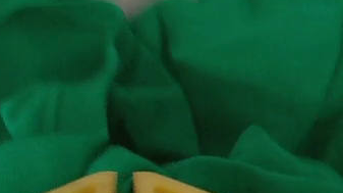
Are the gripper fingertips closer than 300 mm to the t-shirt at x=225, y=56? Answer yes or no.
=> yes
